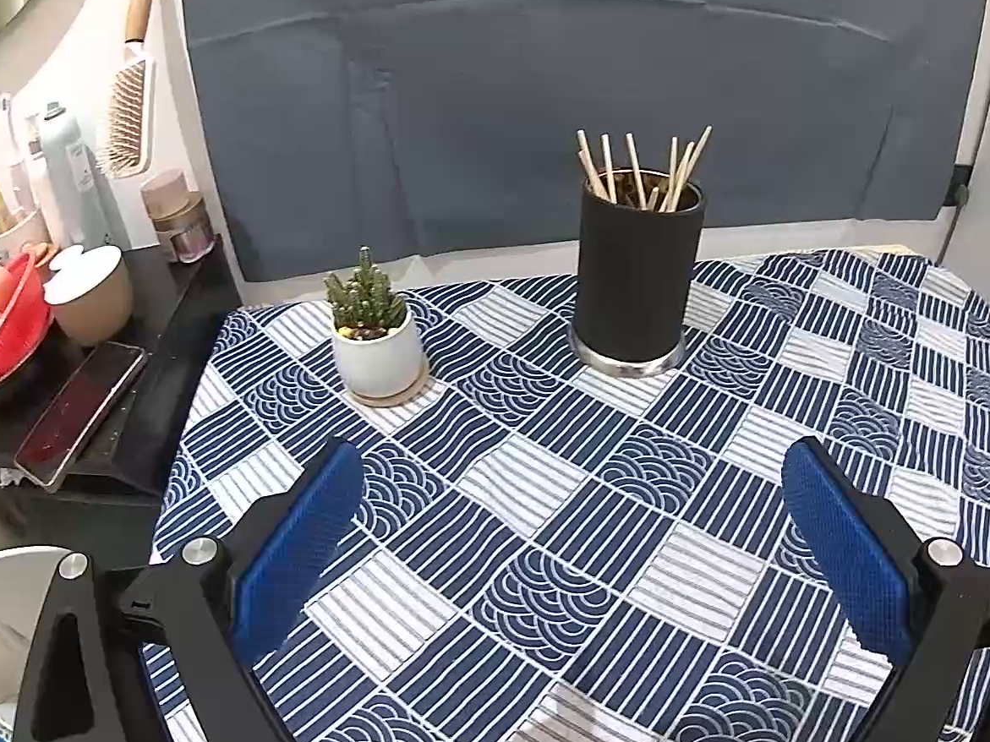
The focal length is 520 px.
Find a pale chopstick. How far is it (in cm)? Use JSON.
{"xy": [587, 163], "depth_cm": 43.7}
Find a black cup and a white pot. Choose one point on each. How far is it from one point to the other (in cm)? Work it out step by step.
Black cup: at (635, 262), depth ~ 41.7 cm
White pot: at (385, 365), depth ~ 40.2 cm
Offset across the image ~ 21.8 cm
Depth offset = 41.7 - 40.2 = 1.5 cm
Straight-line distance = sqrt(offset across the image**2 + depth offset**2) = sqrt(21.8**2 + 1.5**2) = 21.9 cm
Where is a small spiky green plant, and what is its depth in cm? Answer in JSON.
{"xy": [367, 308], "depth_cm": 39.5}
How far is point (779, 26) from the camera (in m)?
0.555
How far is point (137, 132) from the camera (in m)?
0.344
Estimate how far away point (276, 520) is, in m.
0.077
